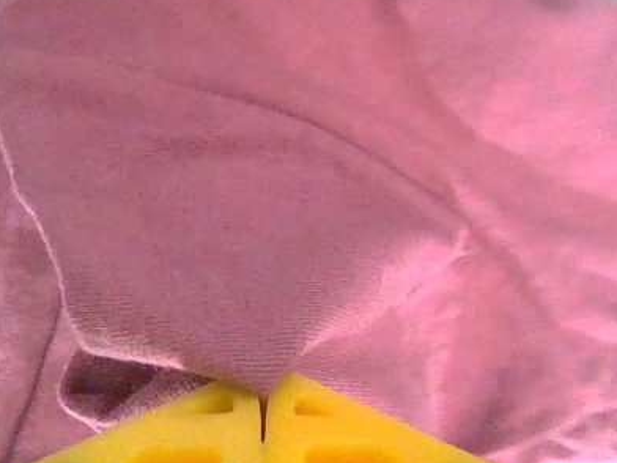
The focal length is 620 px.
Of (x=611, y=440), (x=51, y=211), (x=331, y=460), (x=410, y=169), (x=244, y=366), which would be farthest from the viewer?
(x=611, y=440)

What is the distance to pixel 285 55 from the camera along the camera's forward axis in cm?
14.4

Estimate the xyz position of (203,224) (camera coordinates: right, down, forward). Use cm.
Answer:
(-2.1, -0.1, 12.4)

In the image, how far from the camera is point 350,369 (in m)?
0.150

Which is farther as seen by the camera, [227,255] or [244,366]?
[227,255]

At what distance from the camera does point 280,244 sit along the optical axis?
128mm

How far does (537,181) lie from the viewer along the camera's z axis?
0.586 feet

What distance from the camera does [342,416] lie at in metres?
0.079

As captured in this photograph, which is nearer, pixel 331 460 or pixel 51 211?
pixel 331 460

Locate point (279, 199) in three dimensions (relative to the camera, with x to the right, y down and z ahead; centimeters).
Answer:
(-0.7, -0.7, 13.6)

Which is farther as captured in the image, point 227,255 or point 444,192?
point 444,192

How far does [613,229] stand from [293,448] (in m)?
0.154

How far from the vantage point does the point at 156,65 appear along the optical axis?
0.437 feet

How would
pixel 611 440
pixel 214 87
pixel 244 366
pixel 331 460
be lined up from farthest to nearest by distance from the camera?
pixel 611 440
pixel 214 87
pixel 244 366
pixel 331 460

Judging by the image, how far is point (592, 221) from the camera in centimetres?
18.9

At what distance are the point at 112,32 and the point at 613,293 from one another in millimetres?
164

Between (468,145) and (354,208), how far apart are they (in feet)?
0.142

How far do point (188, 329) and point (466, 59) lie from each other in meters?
0.104

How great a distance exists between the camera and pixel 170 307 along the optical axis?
0.342 feet

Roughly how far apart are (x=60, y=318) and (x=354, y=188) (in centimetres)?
7.9

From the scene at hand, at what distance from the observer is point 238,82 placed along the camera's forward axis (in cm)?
14.1

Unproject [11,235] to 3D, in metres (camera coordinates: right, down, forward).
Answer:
(-0.070, 0.001, 0.140)
